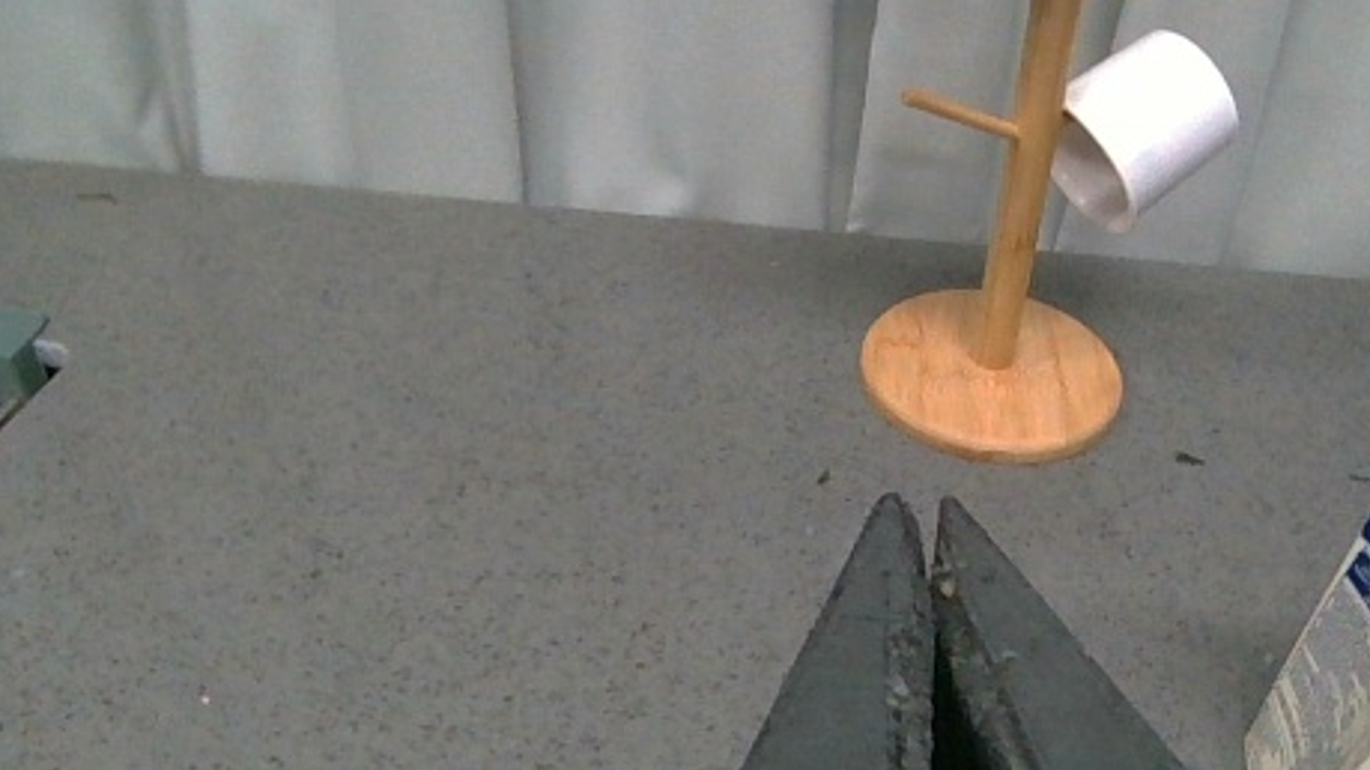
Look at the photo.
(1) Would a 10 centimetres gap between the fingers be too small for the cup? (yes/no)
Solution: No.
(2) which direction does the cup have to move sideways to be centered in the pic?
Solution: Left.
